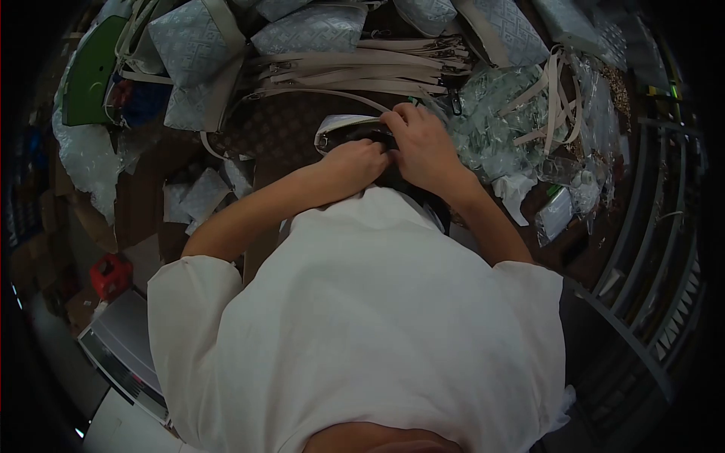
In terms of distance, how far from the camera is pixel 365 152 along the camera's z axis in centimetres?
27.1

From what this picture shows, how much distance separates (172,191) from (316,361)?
3.456 ft

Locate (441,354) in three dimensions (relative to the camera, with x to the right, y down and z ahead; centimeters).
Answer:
(5.6, 8.9, 13.8)

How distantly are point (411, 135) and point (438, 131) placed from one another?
0.132 feet

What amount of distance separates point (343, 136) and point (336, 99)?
0.581ft

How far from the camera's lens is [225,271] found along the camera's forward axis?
0.215 metres

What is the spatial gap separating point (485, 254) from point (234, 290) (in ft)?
0.981

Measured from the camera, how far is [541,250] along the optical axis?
54.9cm

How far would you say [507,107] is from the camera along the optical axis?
0.389 meters

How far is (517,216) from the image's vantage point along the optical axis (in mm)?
510

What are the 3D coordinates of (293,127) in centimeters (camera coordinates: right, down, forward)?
(-14.5, -21.4, 44.8)

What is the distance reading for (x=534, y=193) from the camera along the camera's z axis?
0.487 m

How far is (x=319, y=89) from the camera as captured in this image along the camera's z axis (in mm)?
416

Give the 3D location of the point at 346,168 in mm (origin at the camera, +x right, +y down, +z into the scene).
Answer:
(-18, -68, 260)

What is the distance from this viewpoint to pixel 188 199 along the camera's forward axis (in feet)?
2.520

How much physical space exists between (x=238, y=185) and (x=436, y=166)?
897 millimetres

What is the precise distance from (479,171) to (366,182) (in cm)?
34.4

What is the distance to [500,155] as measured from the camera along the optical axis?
1.406 ft
